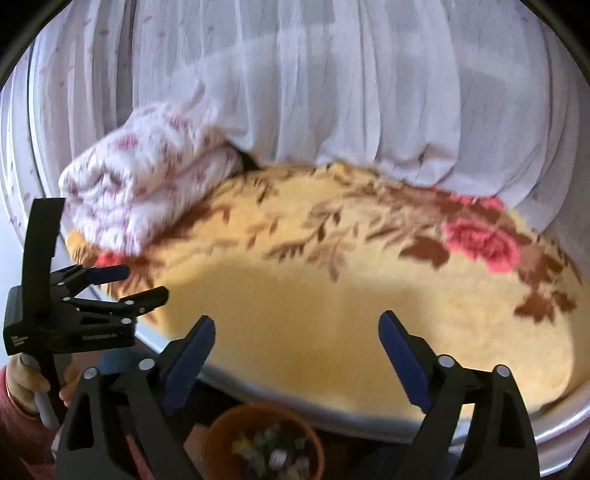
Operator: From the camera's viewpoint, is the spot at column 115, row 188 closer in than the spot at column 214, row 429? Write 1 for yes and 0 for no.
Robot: 0
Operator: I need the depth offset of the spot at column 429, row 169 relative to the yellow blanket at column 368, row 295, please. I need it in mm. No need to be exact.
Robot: The gap is 258 mm.
